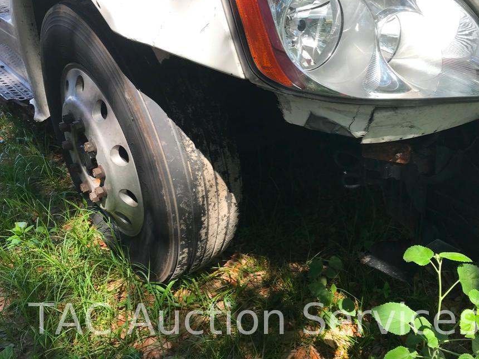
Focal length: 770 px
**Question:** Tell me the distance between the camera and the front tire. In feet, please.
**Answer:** 6.8 feet

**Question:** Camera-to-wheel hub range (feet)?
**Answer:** 7.5 feet

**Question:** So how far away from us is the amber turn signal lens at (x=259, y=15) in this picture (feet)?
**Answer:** 5.4 feet

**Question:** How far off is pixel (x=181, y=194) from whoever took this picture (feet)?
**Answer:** 6.8 feet

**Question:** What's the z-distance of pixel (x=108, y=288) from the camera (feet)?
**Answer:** 7.8 feet

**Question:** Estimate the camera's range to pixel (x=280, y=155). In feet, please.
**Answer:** 9.3 feet

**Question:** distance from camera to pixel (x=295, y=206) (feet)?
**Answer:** 8.8 feet

